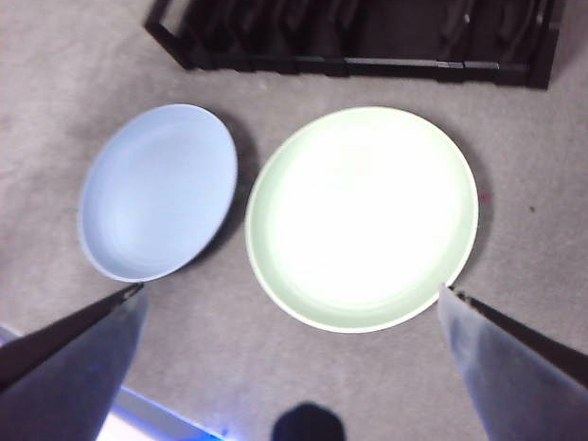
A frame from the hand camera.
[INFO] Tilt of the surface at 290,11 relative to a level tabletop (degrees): 81°
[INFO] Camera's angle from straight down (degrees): 28°
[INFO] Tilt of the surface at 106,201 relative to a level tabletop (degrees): 34°
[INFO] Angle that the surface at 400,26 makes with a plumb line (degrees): 89°
